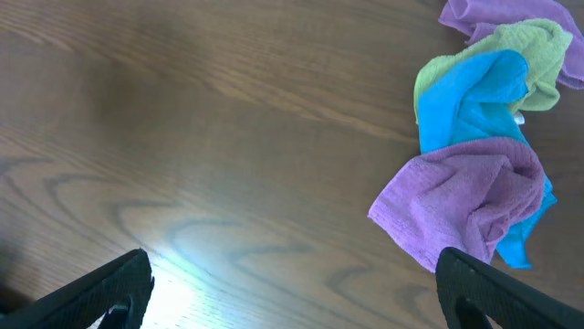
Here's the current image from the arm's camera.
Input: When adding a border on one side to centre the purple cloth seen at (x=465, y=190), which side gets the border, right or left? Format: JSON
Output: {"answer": "right"}
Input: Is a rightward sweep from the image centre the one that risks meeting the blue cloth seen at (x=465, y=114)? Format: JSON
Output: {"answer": "yes"}
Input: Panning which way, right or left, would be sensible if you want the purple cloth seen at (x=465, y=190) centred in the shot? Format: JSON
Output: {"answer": "right"}
